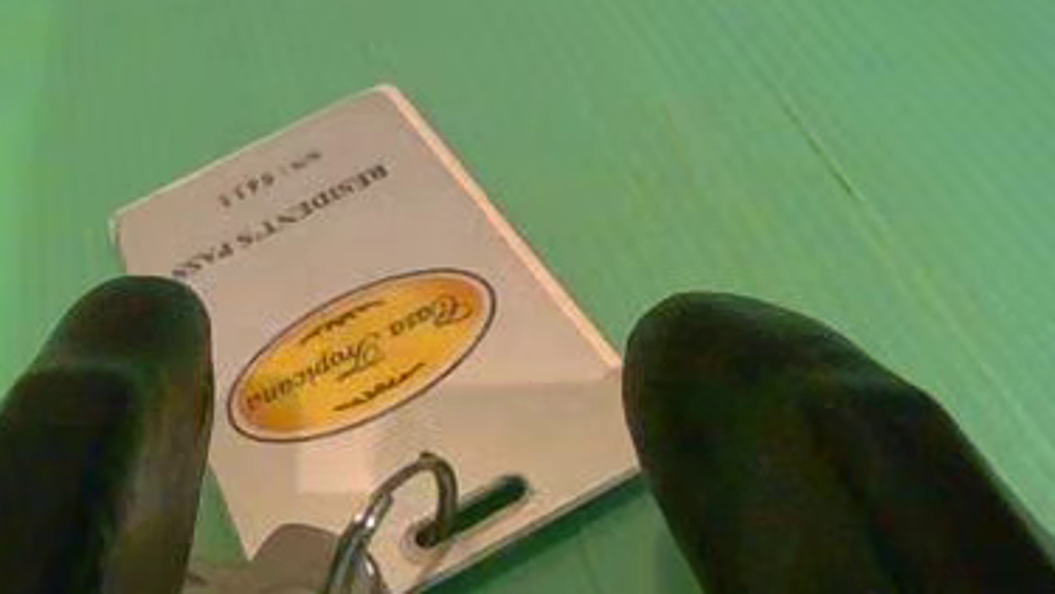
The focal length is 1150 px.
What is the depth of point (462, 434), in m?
0.146
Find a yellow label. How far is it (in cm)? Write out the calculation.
Location: (372, 347)
Endpoints: (231, 420), (490, 290)
Span in pixels = √((490 − 231)² + (420 − 290)²) = 290 px
Real span ≈ 4.0 cm
Depth = focal length × real span / span in pixels = 1150 × 4.0 / 290 = 15.9 cm
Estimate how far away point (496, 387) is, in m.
0.150
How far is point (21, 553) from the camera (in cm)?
6.4
